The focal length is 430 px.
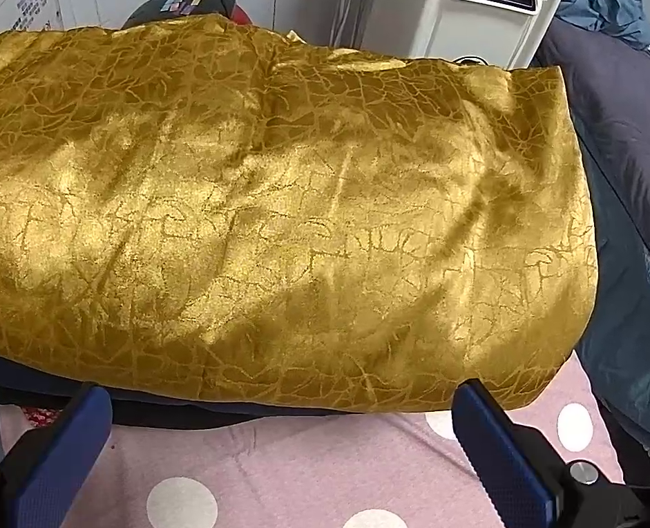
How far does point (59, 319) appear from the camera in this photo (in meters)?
0.164

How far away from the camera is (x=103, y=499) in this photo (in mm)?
336

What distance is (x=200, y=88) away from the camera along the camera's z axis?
20.3 centimetres

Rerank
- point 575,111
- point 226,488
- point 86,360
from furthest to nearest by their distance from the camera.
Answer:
point 575,111 > point 226,488 > point 86,360

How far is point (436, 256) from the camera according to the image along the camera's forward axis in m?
0.203

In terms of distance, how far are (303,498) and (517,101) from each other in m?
0.394

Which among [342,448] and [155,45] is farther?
[342,448]

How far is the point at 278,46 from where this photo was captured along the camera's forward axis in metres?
0.250

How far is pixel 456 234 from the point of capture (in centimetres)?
20.8

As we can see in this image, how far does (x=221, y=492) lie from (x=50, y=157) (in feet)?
1.122

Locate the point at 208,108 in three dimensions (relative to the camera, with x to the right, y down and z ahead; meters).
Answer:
(-0.057, -0.078, 0.197)

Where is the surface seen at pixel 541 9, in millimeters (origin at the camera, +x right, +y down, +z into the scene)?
(475, -531, 693)

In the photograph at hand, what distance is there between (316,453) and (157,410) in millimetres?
165

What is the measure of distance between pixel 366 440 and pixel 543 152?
318 mm

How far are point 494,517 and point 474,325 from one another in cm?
33.3

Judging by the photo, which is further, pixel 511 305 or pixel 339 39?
pixel 339 39

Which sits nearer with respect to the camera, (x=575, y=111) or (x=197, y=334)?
(x=197, y=334)

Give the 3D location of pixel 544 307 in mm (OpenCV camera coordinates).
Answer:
(123, 24, 213)

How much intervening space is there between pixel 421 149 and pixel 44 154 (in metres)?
0.193

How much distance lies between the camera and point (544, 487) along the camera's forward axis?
69 millimetres

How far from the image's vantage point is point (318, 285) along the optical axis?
0.187 meters

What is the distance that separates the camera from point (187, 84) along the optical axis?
203 mm

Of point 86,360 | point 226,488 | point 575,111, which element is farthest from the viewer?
point 575,111
